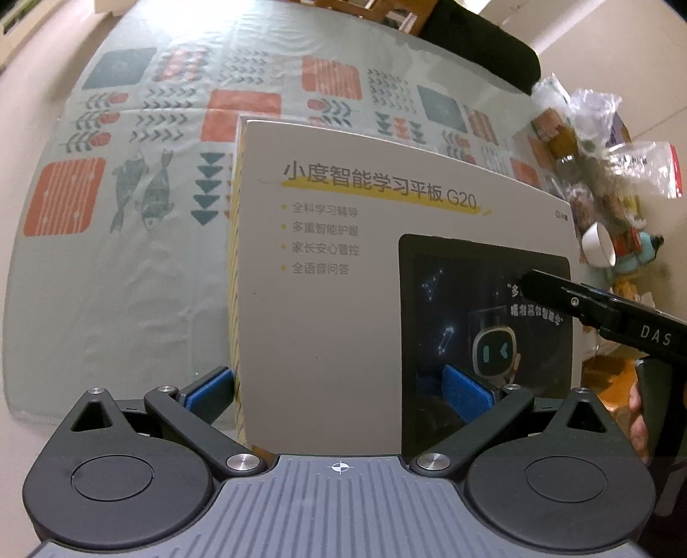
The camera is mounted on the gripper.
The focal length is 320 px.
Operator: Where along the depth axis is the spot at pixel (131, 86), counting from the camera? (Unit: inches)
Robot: 12.6 in
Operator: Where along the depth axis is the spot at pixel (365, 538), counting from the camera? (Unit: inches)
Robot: 1.5 in
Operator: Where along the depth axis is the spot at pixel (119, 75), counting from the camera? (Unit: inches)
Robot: 12.5 in
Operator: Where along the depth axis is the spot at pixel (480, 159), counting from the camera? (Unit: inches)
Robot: 20.7 in
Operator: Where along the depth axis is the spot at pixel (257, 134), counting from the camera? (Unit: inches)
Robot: 4.9 in
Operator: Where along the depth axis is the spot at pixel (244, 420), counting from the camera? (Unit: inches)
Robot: 4.3 in
